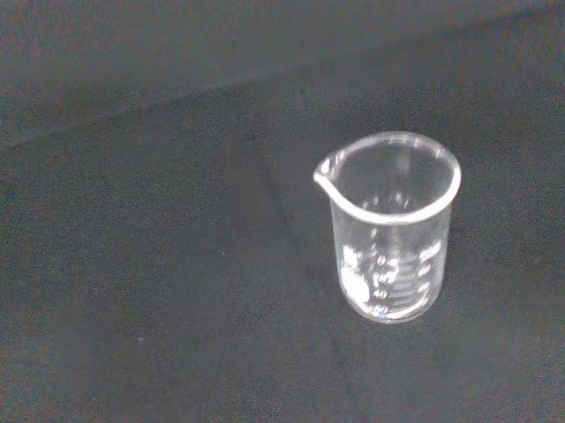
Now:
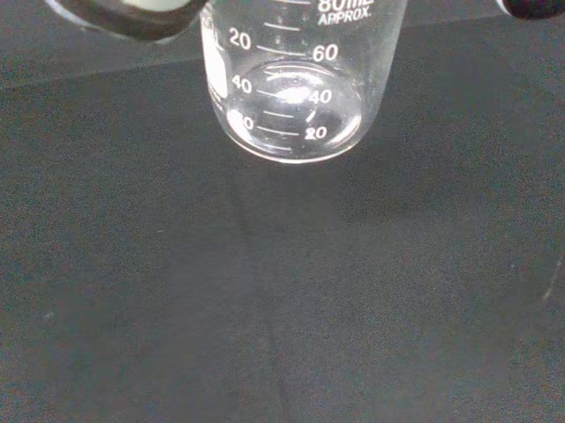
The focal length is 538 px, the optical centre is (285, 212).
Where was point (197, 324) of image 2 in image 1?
[268, 336]
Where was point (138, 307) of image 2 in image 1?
[217, 325]
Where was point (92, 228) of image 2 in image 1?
[166, 257]
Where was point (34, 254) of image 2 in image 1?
[122, 285]
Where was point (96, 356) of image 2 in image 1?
[190, 370]
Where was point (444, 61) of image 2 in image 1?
[459, 62]
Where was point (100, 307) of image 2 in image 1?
[185, 328]
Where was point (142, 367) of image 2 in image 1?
[229, 377]
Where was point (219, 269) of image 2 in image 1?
[279, 285]
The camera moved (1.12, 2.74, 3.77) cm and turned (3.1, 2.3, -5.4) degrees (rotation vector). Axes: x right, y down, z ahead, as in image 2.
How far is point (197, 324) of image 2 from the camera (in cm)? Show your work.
Same point in image 1: (268, 336)
Lens distortion: small
Corrected for the turn = (268, 336) rotated by (-3.1, -2.3, 5.4) degrees = (233, 364)
Disparity in y = 364 − 324 = 40 px
Pixels from centre = 364 − 212 = 152 px
Depth = (focal length × move down − pixels from centre × move ahead) / disparity = (538 × 2.74 − 152 × 3.77) / 40 = (1474.12 − 573.04) / 40 = 901.08 / 40 = 22.5 cm
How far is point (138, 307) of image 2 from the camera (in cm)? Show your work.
Same point in image 1: (217, 325)
Lens distortion: small
Corrected for the turn = (217, 325) rotated by (-3.1, -2.3, 5.4) degrees = (182, 348)
Disparity in x = 182 − 138 = 44 px
Pixels from centre = 182 − 285 = -103 px
Depth = (focal length × move right − pixels from centre × move ahead) / disparity = (538 × 1.12 − (-103) × 3.77) / 44 = (602.56 − (-388.31)) / 44 = 990.87 / 44 = 22.5 cm
